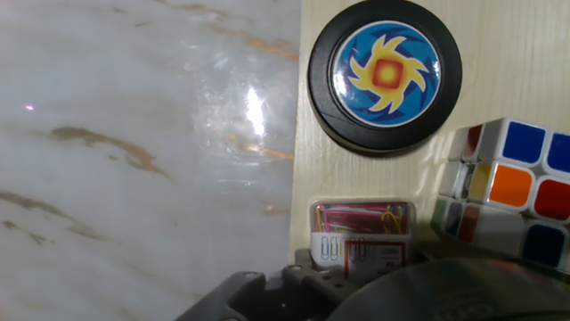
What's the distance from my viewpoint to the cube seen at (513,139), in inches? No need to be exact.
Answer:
Approximately 6 in.
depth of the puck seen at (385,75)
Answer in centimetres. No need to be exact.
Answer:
Roughly 19 cm from the viewpoint.
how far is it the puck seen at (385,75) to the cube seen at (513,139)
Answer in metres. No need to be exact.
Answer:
About 0.06 m.
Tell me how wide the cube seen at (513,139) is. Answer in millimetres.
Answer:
About 17 mm.
